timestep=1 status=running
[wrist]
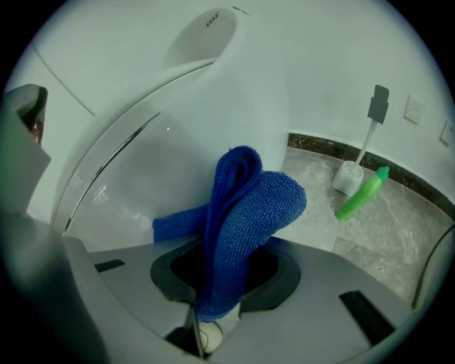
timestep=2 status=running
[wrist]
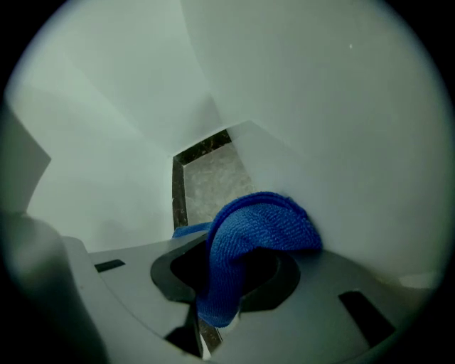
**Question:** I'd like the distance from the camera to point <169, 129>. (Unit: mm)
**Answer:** ~471 millimeters

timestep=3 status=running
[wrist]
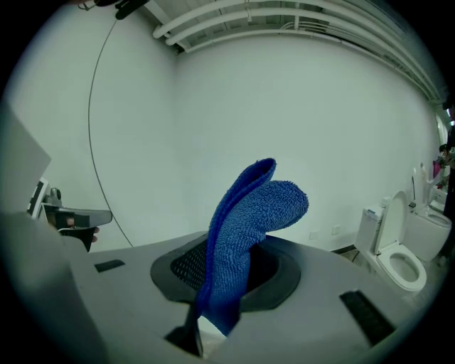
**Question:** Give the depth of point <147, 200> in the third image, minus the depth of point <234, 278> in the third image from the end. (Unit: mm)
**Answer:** 654 millimeters

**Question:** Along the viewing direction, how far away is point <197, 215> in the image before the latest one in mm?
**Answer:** ~497 millimeters

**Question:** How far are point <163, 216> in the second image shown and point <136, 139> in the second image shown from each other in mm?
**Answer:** ~378 millimeters

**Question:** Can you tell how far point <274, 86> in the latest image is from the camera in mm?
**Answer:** ~751 millimeters

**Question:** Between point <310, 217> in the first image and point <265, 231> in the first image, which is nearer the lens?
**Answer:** Point <265, 231> in the first image

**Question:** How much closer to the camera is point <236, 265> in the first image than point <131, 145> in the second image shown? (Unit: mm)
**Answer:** 292 millimeters

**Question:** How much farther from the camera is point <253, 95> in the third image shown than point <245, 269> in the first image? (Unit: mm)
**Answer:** 751 millimeters

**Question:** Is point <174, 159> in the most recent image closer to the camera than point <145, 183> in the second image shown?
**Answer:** Nope

